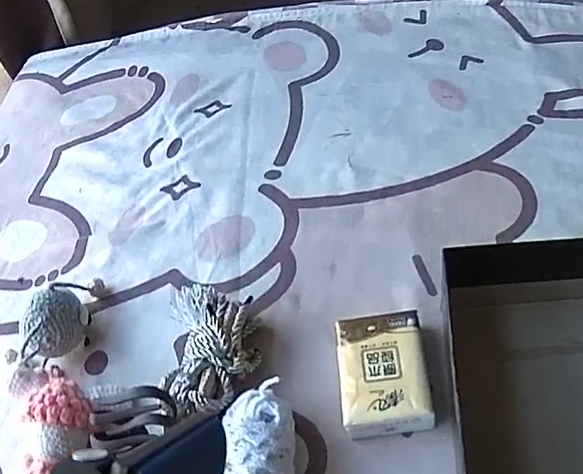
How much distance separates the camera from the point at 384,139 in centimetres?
54.4

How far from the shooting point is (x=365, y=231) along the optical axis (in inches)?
19.11

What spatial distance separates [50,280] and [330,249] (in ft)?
0.81

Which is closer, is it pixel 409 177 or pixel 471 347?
pixel 471 347

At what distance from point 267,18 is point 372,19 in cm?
11.9

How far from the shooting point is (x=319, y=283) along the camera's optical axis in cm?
46.6

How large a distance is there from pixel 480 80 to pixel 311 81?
0.16 m

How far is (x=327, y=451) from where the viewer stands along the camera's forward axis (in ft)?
1.27

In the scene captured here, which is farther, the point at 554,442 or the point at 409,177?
the point at 409,177

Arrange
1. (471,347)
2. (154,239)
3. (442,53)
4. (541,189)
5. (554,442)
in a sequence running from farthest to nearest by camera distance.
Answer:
(442,53) → (154,239) → (541,189) → (471,347) → (554,442)

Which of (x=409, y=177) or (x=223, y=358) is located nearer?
(x=223, y=358)

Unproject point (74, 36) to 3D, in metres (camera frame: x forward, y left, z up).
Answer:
(0.772, 0.292, 0.257)

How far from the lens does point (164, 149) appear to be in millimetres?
596

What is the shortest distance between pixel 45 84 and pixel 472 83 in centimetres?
49.5

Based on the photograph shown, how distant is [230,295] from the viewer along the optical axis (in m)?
0.48

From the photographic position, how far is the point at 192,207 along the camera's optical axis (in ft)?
1.77

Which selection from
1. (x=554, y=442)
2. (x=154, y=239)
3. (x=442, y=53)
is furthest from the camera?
(x=442, y=53)

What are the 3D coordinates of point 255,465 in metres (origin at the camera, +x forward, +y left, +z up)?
(0.351, 0.024, -0.130)

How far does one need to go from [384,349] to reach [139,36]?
51.3 centimetres

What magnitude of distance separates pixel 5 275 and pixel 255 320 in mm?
259

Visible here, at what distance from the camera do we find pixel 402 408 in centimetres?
36.8

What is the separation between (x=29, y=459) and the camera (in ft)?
1.32

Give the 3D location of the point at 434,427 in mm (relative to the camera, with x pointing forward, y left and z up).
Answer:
(382, -87, -120)
